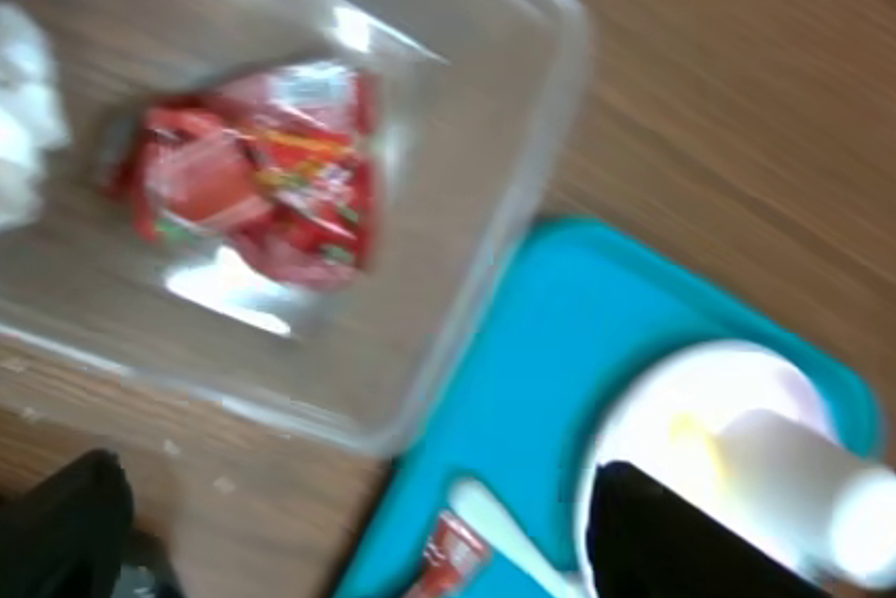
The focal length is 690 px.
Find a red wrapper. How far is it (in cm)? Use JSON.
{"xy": [263, 177], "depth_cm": 28.4}
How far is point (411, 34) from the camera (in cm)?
33.0
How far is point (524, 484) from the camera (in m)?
0.382
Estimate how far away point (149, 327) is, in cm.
31.6
